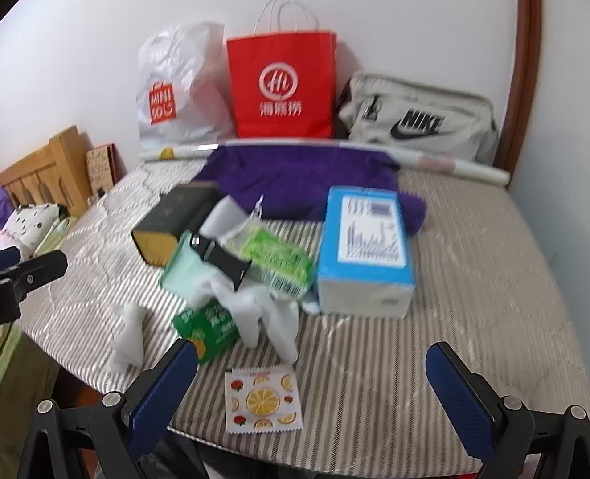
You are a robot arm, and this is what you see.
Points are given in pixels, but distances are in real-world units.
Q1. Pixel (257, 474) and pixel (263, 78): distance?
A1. 90.2 centimetres

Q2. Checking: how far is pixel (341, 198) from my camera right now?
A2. 32.7 centimetres

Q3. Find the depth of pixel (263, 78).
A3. 53.0 centimetres

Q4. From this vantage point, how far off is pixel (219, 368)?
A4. 23.2 centimetres

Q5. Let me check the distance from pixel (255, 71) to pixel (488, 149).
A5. 58.2 centimetres

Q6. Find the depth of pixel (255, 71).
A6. 52.1 centimetres

